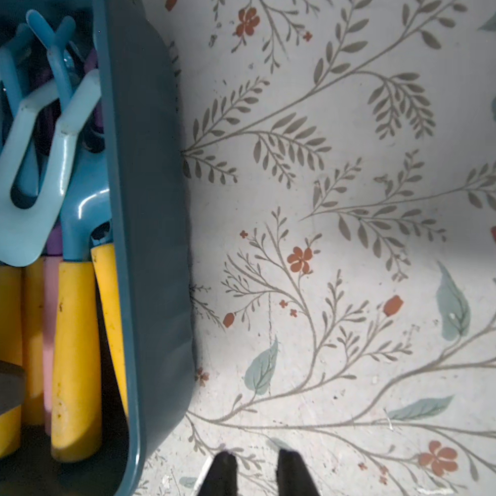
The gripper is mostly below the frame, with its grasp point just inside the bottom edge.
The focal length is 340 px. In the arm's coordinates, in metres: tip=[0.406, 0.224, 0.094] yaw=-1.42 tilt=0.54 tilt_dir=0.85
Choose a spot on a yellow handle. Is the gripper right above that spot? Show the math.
Yellow handle: pixel (78, 409)
Spot straight below the gripper: (322, 370)
Error right in the image ≈ -0.124 m
Error up in the image ≈ -0.024 m
Image right, in the arm's axes = (cos(yaw), sin(yaw)) = (cos(-1.42), sin(-1.42)) = (0.150, -0.989)
Image up, in the arm's axes = (-sin(yaw), cos(yaw)) = (0.989, 0.150)
Move = error right * image right + error up * image up = -0.124 * (0.150, -0.989) + (-0.024) * (0.989, 0.150) = (-0.042, 0.119) m
Target = tip + move = (0.406, 0.224) + (-0.042, 0.119) = (0.364, 0.343) m
Length of the move = sqrt((-0.042)^2 + 0.119^2) = 0.126 m
Lined up (within 0.02 m)? 0.126 >= 0.02, so no
